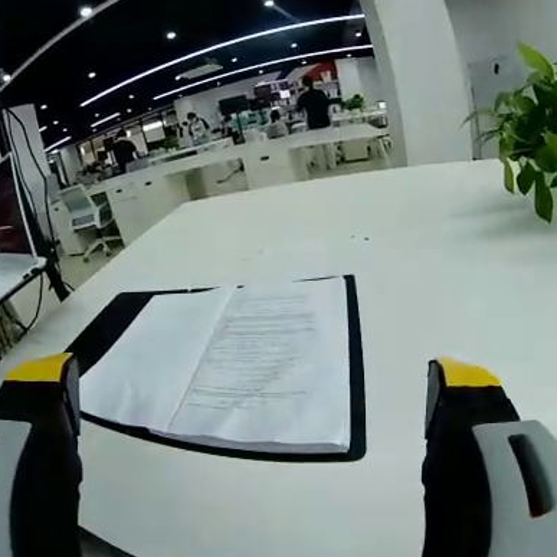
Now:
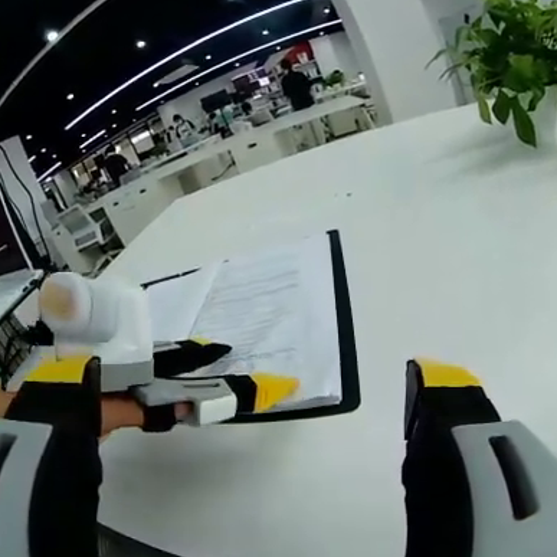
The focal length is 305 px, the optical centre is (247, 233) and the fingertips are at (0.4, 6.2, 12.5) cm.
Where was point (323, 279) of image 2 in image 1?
[337, 326]
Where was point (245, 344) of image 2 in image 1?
[256, 380]
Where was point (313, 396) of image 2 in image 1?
[322, 441]
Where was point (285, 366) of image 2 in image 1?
[296, 408]
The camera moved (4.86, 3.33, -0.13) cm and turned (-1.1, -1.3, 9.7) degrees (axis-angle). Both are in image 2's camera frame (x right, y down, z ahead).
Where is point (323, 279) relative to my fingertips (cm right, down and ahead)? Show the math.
Same point in image 1: (337, 326)
Lens distortion: too large to triangulate
Depth by eye ≈ 36.2 cm
Right of the camera ≈ 9.3 cm
Down from the camera ≈ 5.7 cm
Offset = (right, down, depth) − fingertips = (9.3, 5.7, 36.2) − (0.4, 6.2, 12.5) = (8.9, -0.5, 23.7) cm
Would closing now pinch that exact spot? no
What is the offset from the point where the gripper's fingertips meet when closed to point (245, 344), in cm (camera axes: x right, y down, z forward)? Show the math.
Same point in image 1: (256, 380)
Lens distortion: too large to triangulate
Depth by eye ≈ 31.2 cm
Right of the camera ≈ -0.2 cm
Down from the camera ≈ 11.9 cm
Offset = (right, down, depth) − fingertips = (-0.2, 11.9, 31.2) − (0.4, 6.2, 12.5) = (-0.6, 5.7, 18.7) cm
Would closing now pinch that exact spot? no
